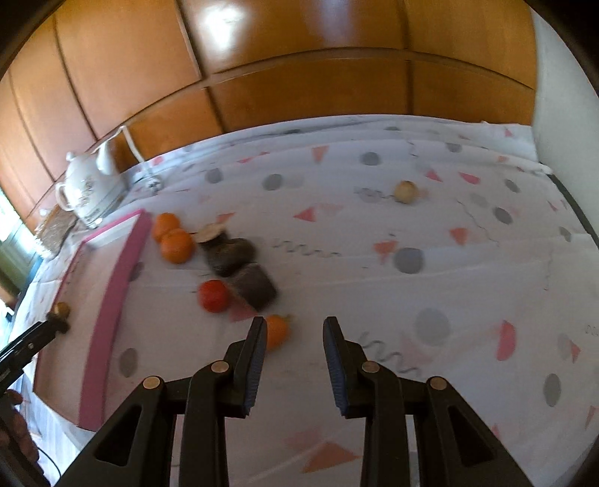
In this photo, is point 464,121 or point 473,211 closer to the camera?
point 473,211

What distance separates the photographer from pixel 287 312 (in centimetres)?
17.9

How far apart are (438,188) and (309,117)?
0.288m

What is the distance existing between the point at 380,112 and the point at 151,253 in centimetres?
46.5

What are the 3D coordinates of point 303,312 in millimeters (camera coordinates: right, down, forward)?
(7, 40, 177)

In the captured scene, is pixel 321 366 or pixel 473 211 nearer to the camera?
pixel 321 366

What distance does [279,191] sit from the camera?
0.287 meters

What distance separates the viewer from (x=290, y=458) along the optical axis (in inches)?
4.19

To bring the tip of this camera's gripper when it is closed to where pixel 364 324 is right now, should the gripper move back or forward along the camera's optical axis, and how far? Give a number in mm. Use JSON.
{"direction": "forward", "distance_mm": 31}

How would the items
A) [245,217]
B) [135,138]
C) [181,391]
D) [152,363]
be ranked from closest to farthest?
[181,391] < [152,363] < [245,217] < [135,138]

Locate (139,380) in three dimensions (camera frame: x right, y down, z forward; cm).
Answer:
(-13.9, 10.7, 15.3)

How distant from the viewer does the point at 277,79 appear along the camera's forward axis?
33.2 cm

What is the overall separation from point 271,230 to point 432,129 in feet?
1.191

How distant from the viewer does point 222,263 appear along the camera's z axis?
0.195 m

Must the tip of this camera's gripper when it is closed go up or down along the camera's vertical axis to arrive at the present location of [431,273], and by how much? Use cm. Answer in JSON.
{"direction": "up", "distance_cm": 2.7}

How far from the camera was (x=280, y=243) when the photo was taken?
23.0 centimetres

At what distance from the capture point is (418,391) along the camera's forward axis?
6.5 cm

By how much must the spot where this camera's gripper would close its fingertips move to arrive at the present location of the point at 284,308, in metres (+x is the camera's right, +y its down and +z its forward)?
(-0.008, 0.001, 0.053)

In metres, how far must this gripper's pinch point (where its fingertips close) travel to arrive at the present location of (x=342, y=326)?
0.050

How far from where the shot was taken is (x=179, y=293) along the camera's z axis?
0.687 feet

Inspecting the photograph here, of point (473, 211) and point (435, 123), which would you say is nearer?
point (473, 211)

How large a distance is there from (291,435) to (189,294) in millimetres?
155

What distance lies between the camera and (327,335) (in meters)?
0.104

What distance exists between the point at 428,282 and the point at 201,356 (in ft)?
0.642

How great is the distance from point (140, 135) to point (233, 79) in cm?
27.2

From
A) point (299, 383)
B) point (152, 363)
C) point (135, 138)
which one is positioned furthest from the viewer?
point (135, 138)

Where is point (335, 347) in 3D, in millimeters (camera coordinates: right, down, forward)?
(17, 35, 90)
